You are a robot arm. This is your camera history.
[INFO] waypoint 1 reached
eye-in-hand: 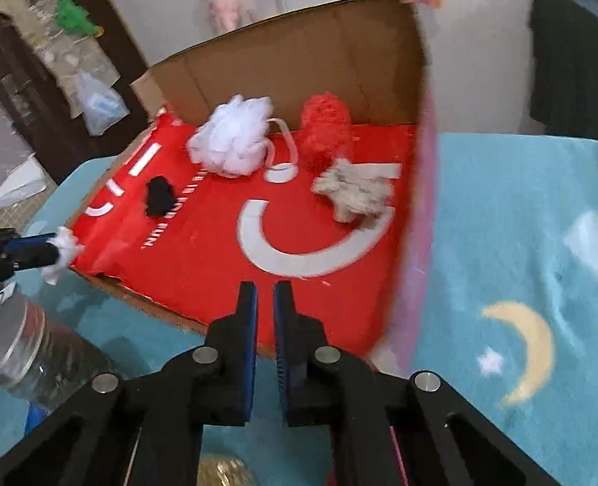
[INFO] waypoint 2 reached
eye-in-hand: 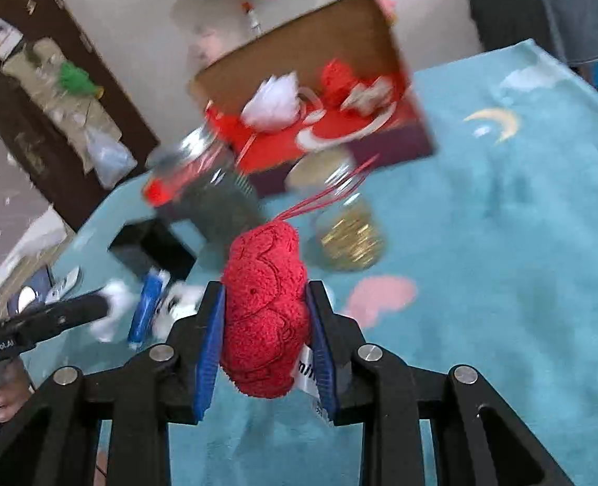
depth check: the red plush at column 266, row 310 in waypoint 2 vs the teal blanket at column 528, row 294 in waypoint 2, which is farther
the teal blanket

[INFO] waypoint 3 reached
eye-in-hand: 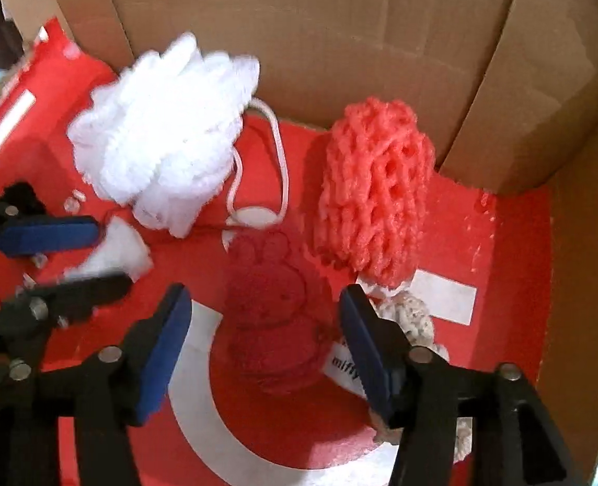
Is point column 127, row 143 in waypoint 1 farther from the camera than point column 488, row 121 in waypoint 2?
yes

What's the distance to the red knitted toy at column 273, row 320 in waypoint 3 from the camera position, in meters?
0.116 m

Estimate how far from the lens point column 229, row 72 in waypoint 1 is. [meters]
0.330 m

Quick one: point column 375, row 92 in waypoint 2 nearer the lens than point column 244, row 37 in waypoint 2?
yes

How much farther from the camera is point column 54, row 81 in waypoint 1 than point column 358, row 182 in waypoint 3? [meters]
0.878 m

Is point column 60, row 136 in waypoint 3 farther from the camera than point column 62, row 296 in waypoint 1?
no

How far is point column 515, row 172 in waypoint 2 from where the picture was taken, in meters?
0.207 m

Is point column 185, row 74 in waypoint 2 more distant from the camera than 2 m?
no

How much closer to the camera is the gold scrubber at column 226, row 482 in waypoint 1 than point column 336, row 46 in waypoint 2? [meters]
0.291 m

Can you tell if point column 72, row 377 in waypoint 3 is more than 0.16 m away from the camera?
no

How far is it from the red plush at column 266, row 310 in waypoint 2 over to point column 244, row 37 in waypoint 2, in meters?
1.477 m

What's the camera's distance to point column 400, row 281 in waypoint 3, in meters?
0.129 m

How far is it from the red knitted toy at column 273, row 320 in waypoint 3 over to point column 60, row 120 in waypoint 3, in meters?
0.202 m

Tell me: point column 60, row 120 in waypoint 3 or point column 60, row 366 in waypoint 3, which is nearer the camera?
point column 60, row 366 in waypoint 3

